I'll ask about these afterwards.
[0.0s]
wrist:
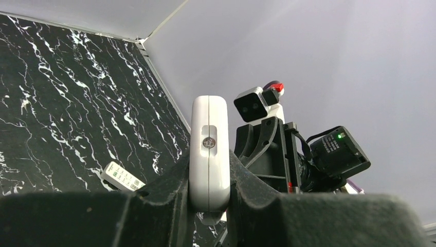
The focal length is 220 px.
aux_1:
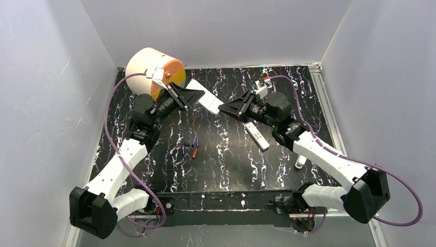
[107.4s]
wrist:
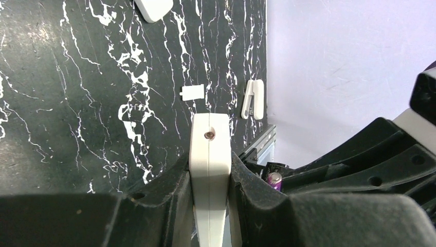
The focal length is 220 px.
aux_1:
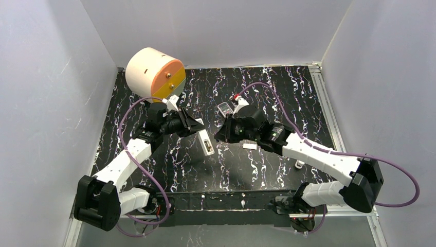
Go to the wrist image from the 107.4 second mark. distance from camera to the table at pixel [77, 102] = 232 mm
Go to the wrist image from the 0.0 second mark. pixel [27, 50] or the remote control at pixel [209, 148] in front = the remote control at pixel [209, 148]
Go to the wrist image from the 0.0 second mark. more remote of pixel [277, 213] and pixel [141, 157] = pixel [141, 157]
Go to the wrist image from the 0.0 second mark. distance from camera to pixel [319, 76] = 682 mm
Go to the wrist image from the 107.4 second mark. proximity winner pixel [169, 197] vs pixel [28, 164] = pixel [169, 197]
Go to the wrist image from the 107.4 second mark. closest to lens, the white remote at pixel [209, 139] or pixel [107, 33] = the white remote at pixel [209, 139]
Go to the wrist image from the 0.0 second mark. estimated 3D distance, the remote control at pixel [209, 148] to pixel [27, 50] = 559 mm
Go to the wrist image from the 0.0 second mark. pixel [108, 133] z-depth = 521 mm
